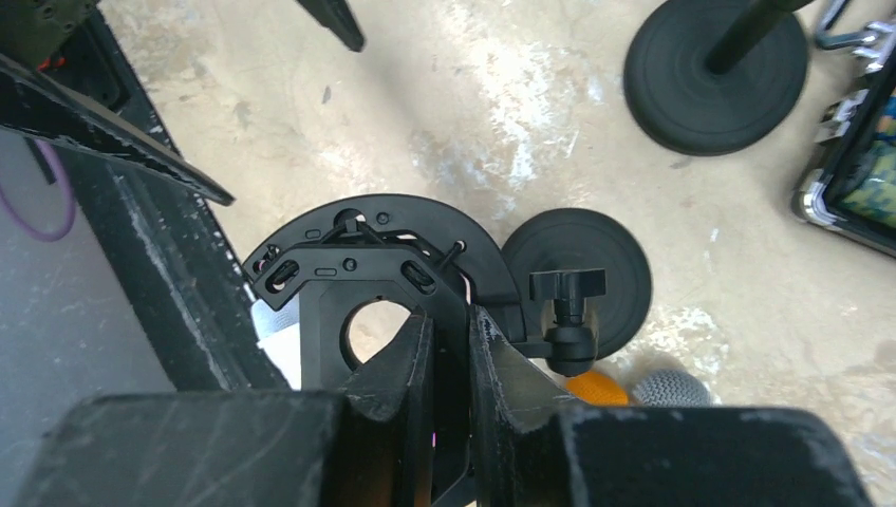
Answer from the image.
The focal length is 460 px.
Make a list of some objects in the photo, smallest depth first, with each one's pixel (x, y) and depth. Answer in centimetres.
black metal framed case: [836, 169]; 26.0 cm
silver mesh microphone: [660, 388]; 28.7 cm
black round base stand: [702, 77]; 29.2 cm
orange ball: [593, 388]; 29.5 cm
black round base stand: [566, 238]; 31.9 cm

